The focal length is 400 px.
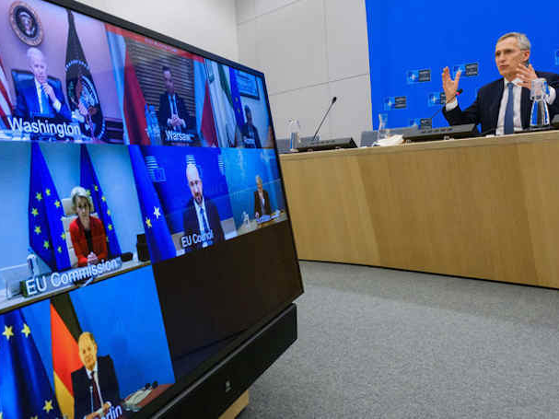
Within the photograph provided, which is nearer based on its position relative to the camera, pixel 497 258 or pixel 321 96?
pixel 497 258

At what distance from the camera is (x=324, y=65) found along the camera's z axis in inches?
200

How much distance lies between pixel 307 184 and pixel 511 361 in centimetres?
170

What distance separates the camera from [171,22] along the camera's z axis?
489 cm

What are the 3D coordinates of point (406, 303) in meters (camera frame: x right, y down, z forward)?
(0.62, 0.46, 1.99)

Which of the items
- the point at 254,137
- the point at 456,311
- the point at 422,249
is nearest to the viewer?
the point at 254,137

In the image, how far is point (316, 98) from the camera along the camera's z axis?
5.21 metres

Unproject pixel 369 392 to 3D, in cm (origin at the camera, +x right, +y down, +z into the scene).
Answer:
(27, 56, 124)

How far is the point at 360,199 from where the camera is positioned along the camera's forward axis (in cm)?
261

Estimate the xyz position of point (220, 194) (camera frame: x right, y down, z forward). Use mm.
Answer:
(-112, -28, 755)

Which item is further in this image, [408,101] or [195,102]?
[408,101]

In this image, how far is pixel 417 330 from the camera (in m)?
1.69

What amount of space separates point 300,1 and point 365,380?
500cm

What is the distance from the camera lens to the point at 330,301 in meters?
2.08

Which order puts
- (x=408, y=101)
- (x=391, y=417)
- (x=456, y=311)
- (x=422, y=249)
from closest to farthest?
(x=391, y=417), (x=456, y=311), (x=422, y=249), (x=408, y=101)

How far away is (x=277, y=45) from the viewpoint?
5449 millimetres

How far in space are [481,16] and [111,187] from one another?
445cm

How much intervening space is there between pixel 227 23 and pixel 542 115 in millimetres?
4680

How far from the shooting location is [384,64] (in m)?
4.65

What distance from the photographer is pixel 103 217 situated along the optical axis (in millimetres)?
525

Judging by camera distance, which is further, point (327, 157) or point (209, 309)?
point (327, 157)

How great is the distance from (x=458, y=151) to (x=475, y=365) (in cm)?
125

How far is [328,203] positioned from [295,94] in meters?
3.04
